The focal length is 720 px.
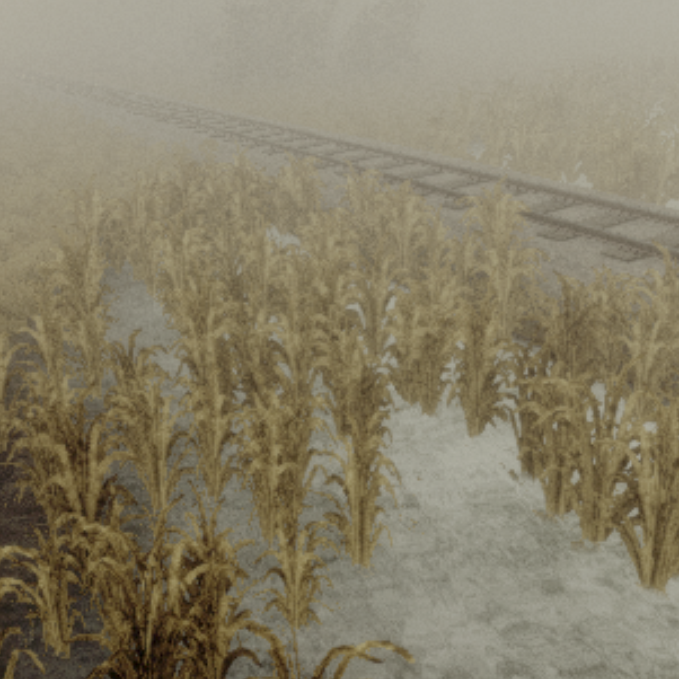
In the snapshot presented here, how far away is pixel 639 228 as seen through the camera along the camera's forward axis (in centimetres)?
1332

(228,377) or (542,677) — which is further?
(228,377)

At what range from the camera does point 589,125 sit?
1909cm

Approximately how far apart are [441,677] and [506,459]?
3.02 metres

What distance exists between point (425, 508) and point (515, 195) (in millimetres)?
9159

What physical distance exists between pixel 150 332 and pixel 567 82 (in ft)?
60.3

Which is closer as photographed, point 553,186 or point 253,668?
point 253,668

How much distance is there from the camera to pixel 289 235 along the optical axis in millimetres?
15729

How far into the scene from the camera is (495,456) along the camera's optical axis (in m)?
8.87

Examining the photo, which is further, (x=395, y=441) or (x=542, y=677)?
(x=395, y=441)

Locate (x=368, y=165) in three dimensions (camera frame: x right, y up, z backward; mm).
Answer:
(721, 4452, -18045)

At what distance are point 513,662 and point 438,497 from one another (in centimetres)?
194

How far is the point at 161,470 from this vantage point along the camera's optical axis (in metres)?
7.57

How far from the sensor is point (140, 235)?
12228 millimetres

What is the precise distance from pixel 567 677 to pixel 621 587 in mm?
1183

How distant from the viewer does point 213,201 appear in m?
13.6

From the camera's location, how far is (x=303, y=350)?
9.12 m

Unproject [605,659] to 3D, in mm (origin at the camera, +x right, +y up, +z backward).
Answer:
(1997, -2384, -6584)

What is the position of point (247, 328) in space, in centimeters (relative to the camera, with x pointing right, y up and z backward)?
(-111, 18, -857)

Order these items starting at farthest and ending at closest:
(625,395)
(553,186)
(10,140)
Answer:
(10,140)
(553,186)
(625,395)

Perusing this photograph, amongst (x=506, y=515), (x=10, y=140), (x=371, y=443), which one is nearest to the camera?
(x=371, y=443)

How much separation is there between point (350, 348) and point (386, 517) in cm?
179

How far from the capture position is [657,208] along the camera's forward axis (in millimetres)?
14829
